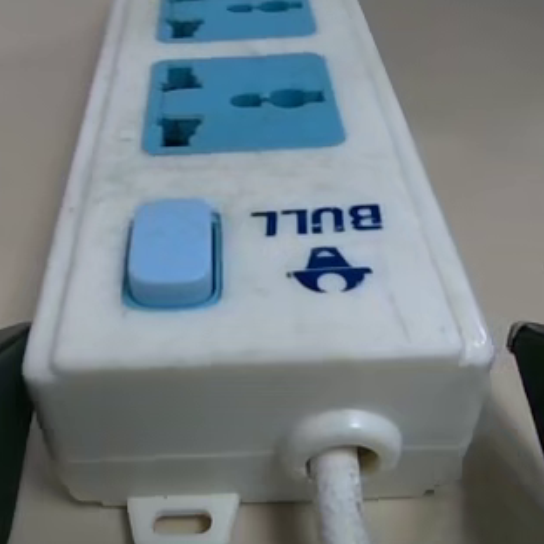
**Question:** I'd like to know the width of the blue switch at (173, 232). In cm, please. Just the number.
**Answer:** 1.2

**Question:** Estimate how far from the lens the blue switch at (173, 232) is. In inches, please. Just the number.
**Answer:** 3.6

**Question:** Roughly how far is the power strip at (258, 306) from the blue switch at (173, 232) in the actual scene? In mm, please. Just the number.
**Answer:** 15

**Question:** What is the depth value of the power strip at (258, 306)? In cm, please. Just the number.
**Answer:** 8.7

